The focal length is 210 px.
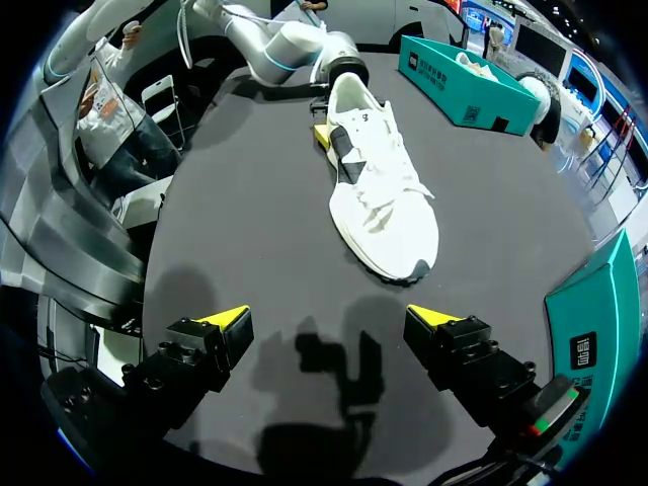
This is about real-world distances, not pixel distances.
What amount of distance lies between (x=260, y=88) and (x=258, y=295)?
0.58 m

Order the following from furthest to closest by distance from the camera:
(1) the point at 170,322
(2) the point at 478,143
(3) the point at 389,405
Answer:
(2) the point at 478,143
(1) the point at 170,322
(3) the point at 389,405

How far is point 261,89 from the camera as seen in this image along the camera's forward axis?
1.652ft

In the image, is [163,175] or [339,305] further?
[163,175]

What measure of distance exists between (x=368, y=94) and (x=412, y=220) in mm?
202

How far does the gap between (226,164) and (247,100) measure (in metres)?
0.27

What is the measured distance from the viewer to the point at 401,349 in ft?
0.64

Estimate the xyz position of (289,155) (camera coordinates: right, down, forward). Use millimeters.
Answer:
(-63, -133, 344)

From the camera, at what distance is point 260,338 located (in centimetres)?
21.1

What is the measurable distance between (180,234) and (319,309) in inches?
9.62

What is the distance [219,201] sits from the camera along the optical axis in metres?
0.31

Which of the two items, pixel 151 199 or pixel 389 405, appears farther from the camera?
pixel 151 199

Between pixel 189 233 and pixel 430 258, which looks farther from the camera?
pixel 189 233

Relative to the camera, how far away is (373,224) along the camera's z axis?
0.21m

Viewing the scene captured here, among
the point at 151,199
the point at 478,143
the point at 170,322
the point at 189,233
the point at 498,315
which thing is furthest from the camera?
the point at 151,199

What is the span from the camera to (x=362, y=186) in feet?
0.71

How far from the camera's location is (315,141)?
358 millimetres

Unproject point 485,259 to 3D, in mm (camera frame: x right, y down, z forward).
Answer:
(220, 36, 235)

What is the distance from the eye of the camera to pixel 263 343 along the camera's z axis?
0.21 meters

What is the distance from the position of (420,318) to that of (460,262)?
0.19 m

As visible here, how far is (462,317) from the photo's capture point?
0.670 feet

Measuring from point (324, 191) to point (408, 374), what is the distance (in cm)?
25.8

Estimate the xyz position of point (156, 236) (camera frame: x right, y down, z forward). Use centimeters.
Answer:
(-29.3, 0.4, 28.5)
